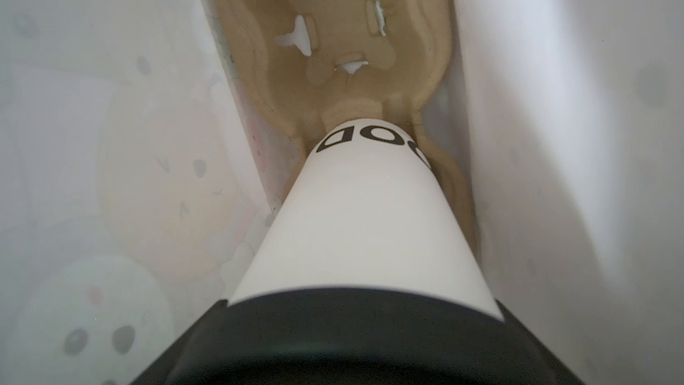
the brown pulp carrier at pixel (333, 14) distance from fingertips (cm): 13.2
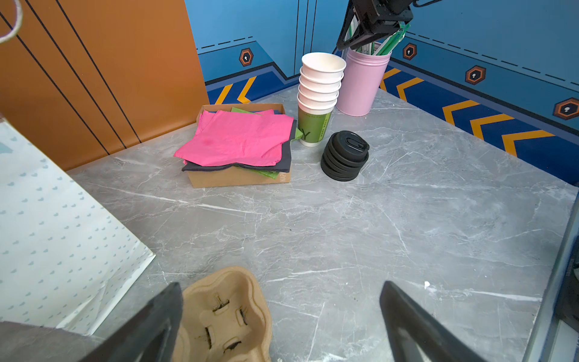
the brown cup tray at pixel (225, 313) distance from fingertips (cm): 22.4
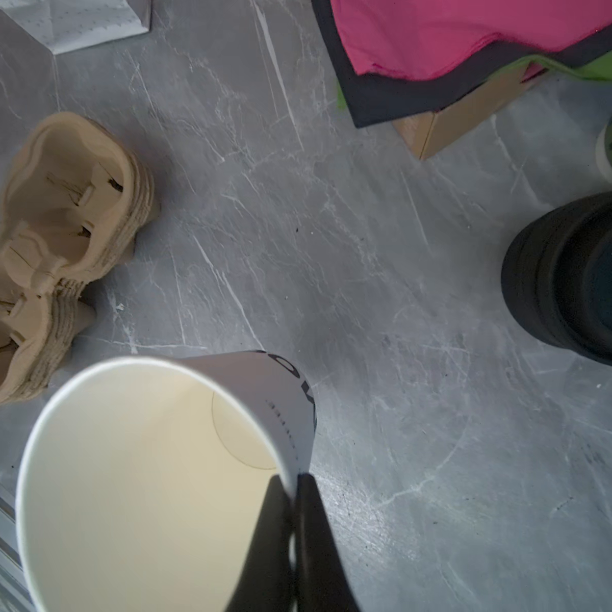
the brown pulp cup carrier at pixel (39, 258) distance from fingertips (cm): 25.6
